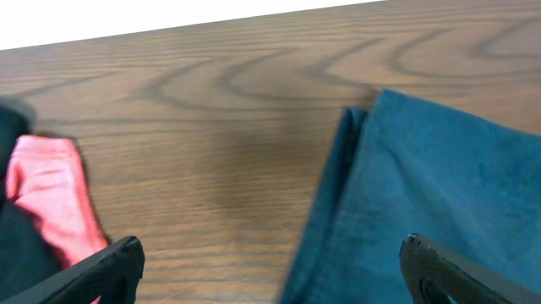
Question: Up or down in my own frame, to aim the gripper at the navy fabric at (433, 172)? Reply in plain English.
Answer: In the tool frame, pointing straight at the navy fabric at (433, 172) requires the gripper to move down.

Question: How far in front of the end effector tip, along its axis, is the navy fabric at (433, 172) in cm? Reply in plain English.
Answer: Approximately 16.3 centimetres.

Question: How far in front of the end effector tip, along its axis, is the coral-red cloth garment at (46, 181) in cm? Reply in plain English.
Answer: Approximately 16.1 centimetres.

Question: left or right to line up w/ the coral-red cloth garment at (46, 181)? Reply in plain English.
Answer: Left for the coral-red cloth garment at (46, 181).

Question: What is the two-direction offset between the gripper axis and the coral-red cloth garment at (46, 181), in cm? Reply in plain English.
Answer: The gripper should go 22.7 centimetres to the left and 7.4 centimetres down.

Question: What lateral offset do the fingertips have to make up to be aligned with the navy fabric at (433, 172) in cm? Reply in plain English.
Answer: Estimate: 15.9 centimetres to the right.

